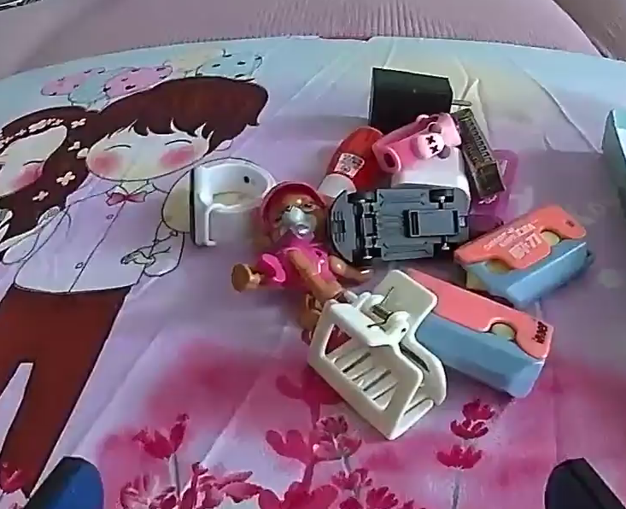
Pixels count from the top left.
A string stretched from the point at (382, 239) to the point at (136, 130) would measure 0.23 metres.
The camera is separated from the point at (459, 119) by 0.32 metres.
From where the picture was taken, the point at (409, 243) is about 0.25 metres away.
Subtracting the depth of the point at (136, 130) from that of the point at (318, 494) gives -0.20 metres.
